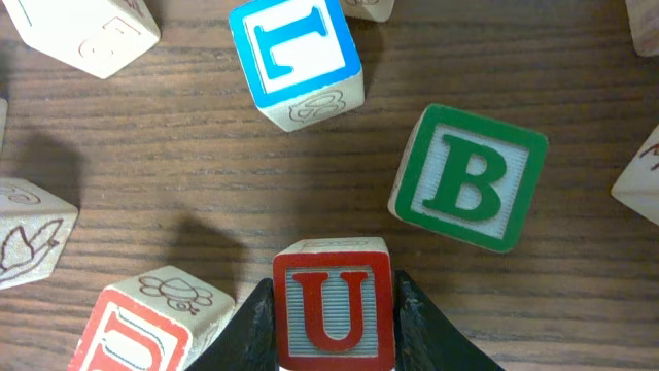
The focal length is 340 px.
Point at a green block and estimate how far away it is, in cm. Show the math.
Location: (472, 161)
Endpoints: (404, 156), (531, 196)
Size in pixels = sqrt((531 - 404)^2 + (196 - 156)^2) = 133 px
Real size ≈ 3.1 cm
Depth = focal length * real size / size in pixels = 340 * 3.1 / 133 = 7.9 cm
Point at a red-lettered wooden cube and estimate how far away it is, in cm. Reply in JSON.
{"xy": [333, 272], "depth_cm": 8.0}
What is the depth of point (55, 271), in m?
0.128
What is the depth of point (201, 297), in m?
0.107
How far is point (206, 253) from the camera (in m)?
0.120
